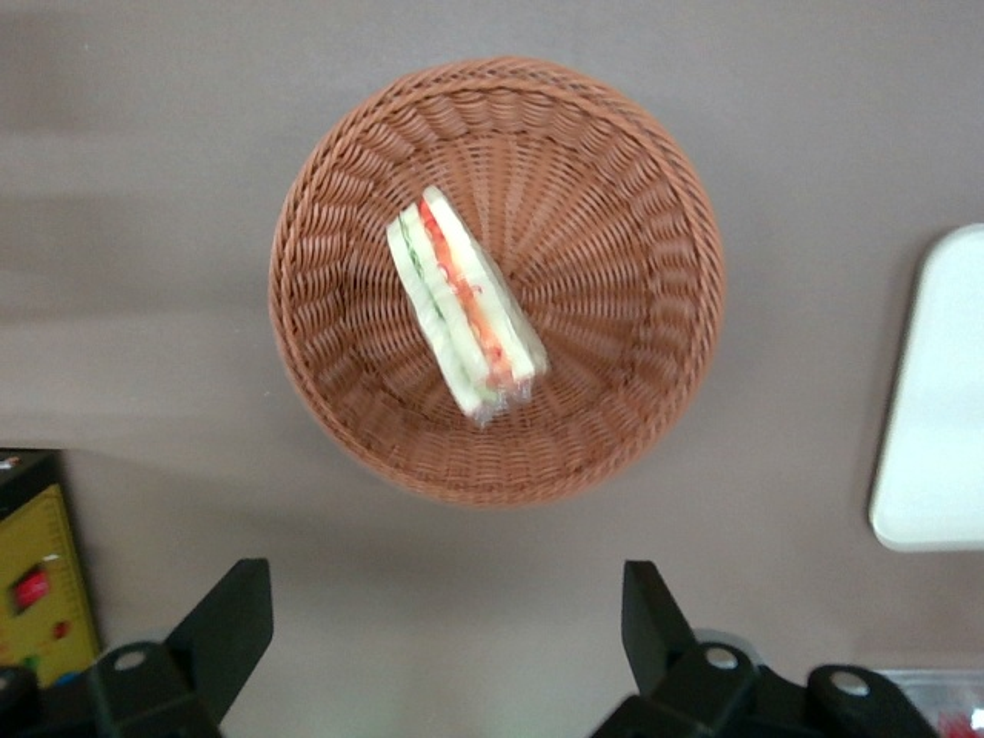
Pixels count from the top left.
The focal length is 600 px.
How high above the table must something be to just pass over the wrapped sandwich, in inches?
5.2 inches
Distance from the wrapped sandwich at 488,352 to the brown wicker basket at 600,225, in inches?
5.6 inches
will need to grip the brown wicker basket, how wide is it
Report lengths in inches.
11.4 inches
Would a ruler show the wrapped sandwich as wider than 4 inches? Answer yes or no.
no
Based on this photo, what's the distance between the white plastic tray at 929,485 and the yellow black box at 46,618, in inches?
28.4 inches
